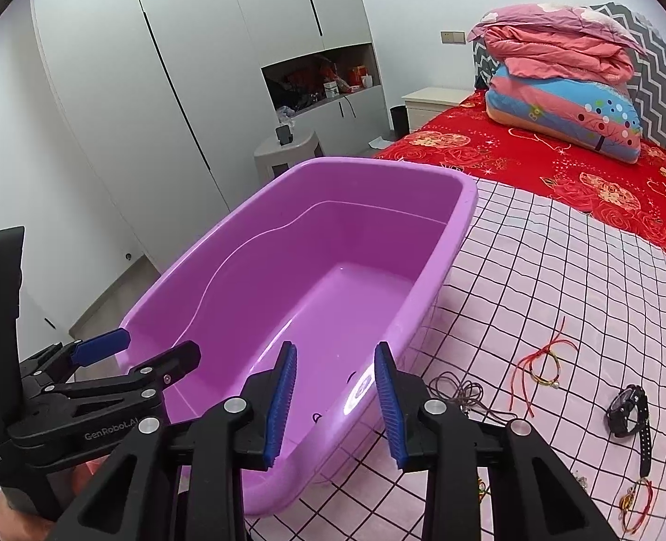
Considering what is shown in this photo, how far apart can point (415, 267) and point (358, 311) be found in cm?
10.5

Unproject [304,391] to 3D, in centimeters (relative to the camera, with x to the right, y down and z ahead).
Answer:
(-3.7, 15.3, 34.1)

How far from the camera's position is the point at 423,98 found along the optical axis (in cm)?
145.3

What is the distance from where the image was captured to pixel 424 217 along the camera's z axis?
0.338 metres

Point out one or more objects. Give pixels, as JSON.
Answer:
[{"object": "brown cord", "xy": [461, 390]}, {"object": "red string bracelet", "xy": [538, 365]}, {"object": "black watch", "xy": [629, 409]}, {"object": "red-gold bracelet", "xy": [634, 505]}]

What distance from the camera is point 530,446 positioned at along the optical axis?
59mm

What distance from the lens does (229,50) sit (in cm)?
110.4

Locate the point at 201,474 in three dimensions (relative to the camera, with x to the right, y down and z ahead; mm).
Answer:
(-34, 51, 54)

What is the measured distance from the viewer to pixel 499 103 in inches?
30.49

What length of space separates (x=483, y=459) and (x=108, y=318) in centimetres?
209.6

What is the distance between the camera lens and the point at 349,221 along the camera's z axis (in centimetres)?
42.2

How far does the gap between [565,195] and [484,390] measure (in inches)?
21.82

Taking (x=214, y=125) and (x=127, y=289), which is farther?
(x=127, y=289)

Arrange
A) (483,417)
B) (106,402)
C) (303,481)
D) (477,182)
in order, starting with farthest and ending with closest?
1. (477,182)
2. (483,417)
3. (303,481)
4. (106,402)

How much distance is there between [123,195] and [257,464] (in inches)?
58.26

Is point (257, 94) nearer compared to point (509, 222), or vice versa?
point (509, 222)

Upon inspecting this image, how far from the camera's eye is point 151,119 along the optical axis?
1.021 metres

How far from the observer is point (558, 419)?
227mm
